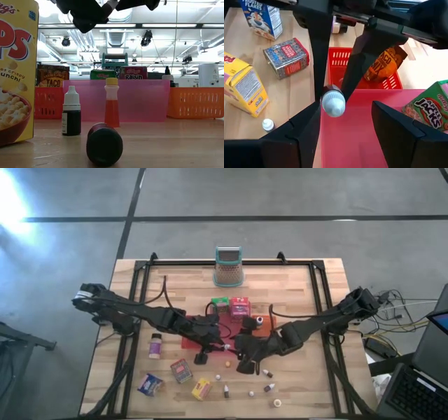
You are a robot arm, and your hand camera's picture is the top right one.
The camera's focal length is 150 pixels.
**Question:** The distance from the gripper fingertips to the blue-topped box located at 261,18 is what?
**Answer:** 350mm

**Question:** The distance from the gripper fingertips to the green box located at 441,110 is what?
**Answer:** 214mm

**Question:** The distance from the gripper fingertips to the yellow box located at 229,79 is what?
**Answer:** 172mm

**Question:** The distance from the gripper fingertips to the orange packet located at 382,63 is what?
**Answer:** 243mm

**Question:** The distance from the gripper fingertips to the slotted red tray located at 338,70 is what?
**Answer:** 275mm

